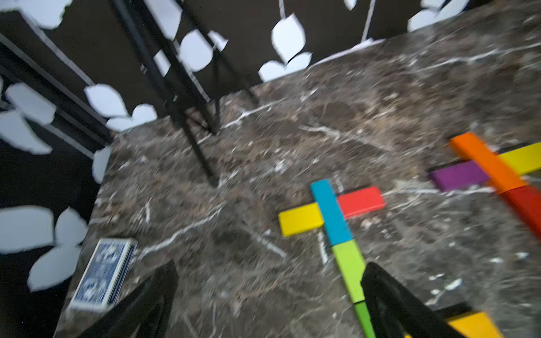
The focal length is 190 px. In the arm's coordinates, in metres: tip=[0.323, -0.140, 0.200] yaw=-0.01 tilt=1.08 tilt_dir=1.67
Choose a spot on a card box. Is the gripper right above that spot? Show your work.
Card box: at (102, 271)
Spot straight below the gripper: (295, 290)
Gap right in the picture ≈ -0.298 m
Gap up in the picture ≈ 0.026 m
Picture right, in the arm's axes = (cos(yaw), sin(yaw)) = (cos(-0.01), sin(-0.01)) = (1.000, -0.010)
Picture up, in the arm's axes = (-sin(yaw), cos(yaw)) = (0.010, 1.000)
Move = gap right * picture right + gap up * picture up = -0.298 * (1.000, -0.010) + 0.026 * (0.010, 1.000) = (-0.298, 0.029) m
Goal = tip + move = (0.323, -0.140) + (-0.298, 0.029) = (0.025, -0.111) m
Length of the move = sqrt((-0.298)^2 + 0.029^2) = 0.299 m
Lined up (within 0.02 m)? 0.299 >= 0.02, so no
